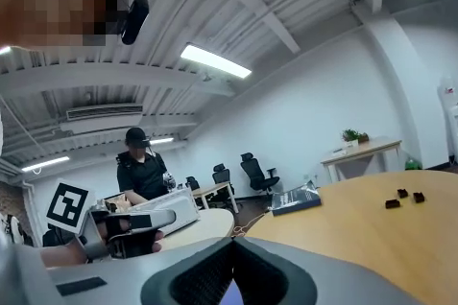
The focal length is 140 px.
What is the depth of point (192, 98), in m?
3.521
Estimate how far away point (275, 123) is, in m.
2.998
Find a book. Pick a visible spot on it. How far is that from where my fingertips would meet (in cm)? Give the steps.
Where the fingertips would meet: at (224, 235), depth ≈ 10.7 cm
Book: at (303, 198), depth ≈ 70.7 cm
Forward = object depth − fingertip depth = 70.7 − 10.7 = 60.0 cm
Right of the fingertips ≈ 37.7 cm
Down from the fingertips ≈ 11.1 cm
Total distance = √(forward² + right² + down²) = √(60.0² + 37.7² + 11.1²) = 71.7 cm
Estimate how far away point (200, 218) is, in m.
1.103
